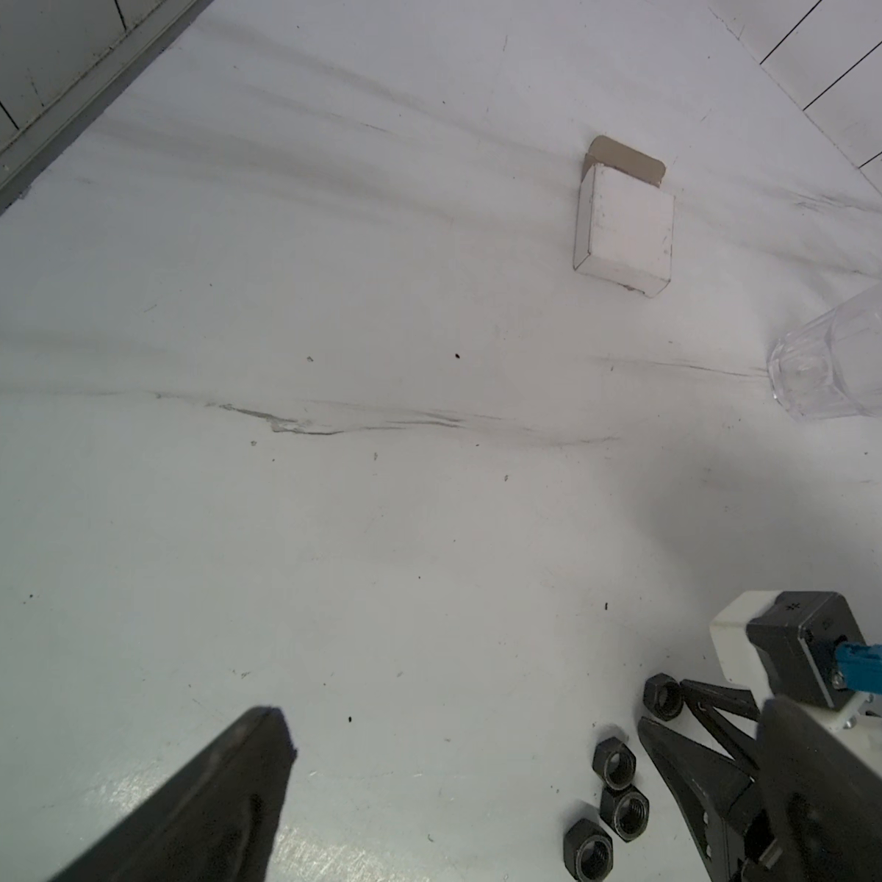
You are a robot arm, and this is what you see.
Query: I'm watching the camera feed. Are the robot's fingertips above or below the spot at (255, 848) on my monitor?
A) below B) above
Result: B
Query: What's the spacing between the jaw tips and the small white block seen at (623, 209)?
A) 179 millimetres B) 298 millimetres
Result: B
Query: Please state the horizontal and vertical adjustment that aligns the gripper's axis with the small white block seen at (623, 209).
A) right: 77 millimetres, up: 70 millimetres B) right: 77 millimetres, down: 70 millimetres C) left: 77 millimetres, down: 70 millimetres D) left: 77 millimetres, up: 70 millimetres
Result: A
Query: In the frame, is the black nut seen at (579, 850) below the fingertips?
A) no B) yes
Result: B
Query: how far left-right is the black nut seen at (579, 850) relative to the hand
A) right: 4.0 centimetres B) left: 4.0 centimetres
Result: A
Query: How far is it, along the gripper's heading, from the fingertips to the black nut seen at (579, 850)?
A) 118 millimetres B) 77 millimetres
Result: B
